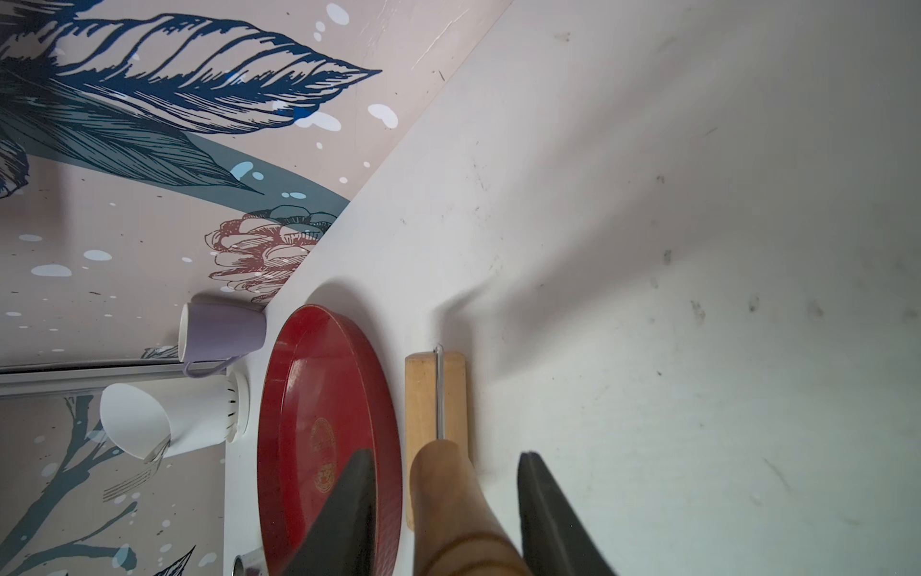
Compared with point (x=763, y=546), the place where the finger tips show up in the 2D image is higher.
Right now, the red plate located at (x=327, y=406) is 305 millimetres from the gripper tips.
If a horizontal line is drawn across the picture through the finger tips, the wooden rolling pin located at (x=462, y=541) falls below it.
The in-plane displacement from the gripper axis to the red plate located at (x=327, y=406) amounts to 149 millimetres left and 181 millimetres down.
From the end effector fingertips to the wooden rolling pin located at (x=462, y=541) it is 23 millimetres.
